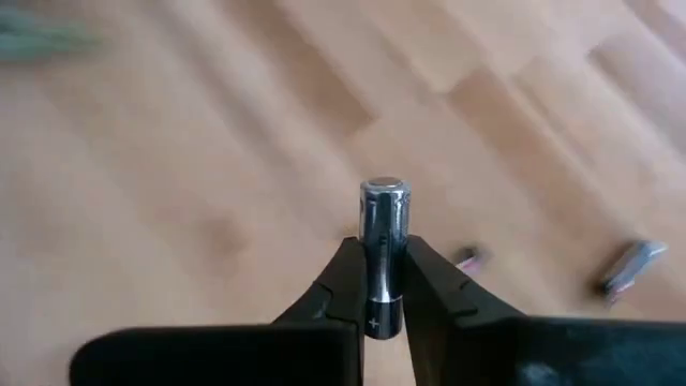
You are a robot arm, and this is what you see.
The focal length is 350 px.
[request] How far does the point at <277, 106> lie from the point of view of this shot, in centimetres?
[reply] 26.6 cm
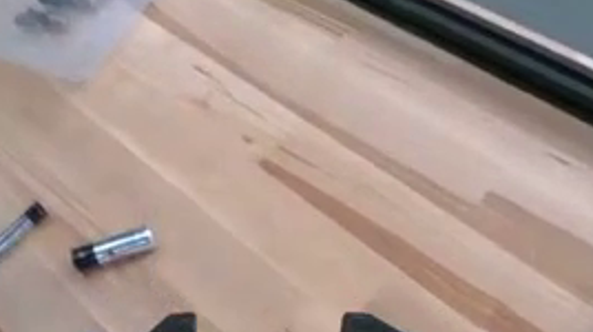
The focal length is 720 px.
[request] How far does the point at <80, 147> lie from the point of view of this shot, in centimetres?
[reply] 46.8 cm
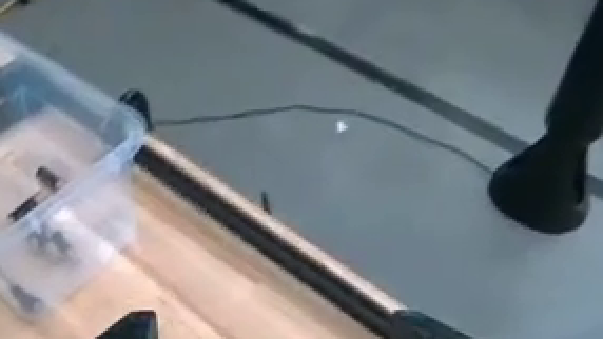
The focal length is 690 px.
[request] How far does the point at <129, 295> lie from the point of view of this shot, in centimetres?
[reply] 64.4 cm
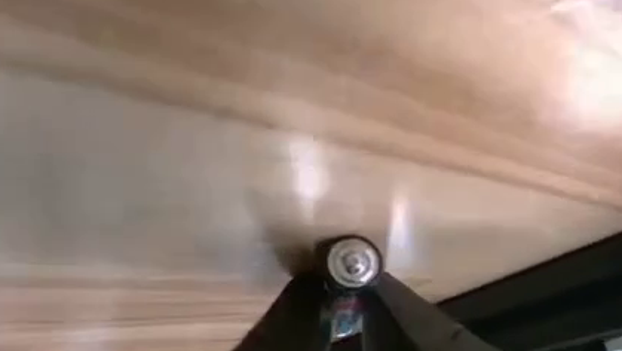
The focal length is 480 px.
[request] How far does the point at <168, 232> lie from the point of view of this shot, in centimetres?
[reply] 7.9 cm
